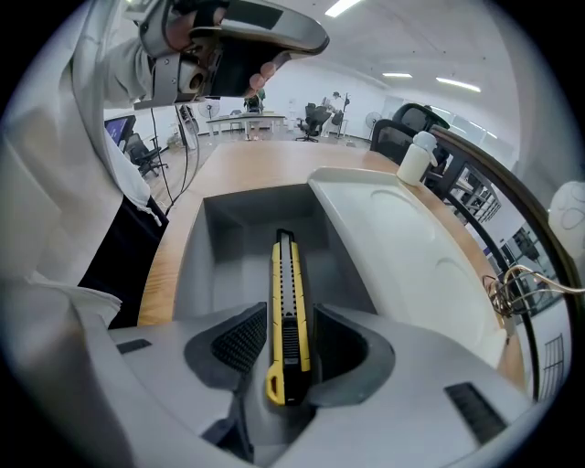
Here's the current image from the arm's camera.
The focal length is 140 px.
Seen from the camera, the grey box at (220,240) lies at a depth of 6.3 inches.
The actual distance between the point at (190,168) and the yellow utility knife at (285,293) is close to 113.9 inches.
Measured in 3D, the distance from the point at (302,214) to the grey box at (220,240) is 4.3 inches.
The yellow utility knife at (285,293) appears at a camera distance of 4.8 inches.
The straight-line distance between the point at (360,224) and the point at (162,272) is 8.6 inches.
